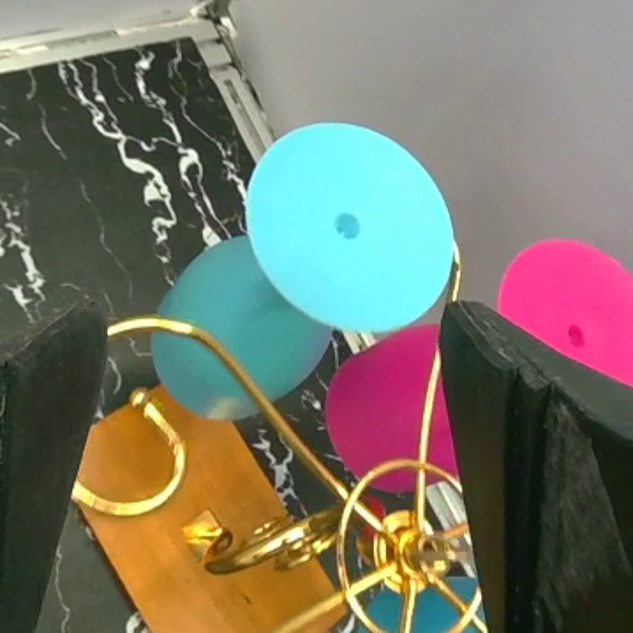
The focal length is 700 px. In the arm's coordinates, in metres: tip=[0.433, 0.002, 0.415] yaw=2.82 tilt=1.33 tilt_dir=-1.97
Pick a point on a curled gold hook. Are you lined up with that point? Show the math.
Curled gold hook: at (141, 399)
Where the gripper would land if lowered vertically: (104, 481)
Error right in the picture ≈ 0.020 m
Error up in the picture ≈ 0.057 m
Picture right, in the arm's axes = (cos(yaw), sin(yaw)) = (cos(2.82), sin(2.82)) = (-0.949, 0.316)
Picture up, in the arm's axes = (-sin(yaw), cos(yaw)) = (-0.316, -0.949)
Move = error right · picture right + error up · picture up = 0.020 · (-0.949, 0.316) + 0.057 · (-0.316, -0.949) = (-0.037, -0.048) m
Target = tip + move = (0.433, 0.002) + (-0.037, -0.048) = (0.396, -0.046) m
Distance to move = √((-0.037)² + (-0.048)²) = 0.061 m
Lined up (within 0.02 m)? 0.061 ≥ 0.02, so no
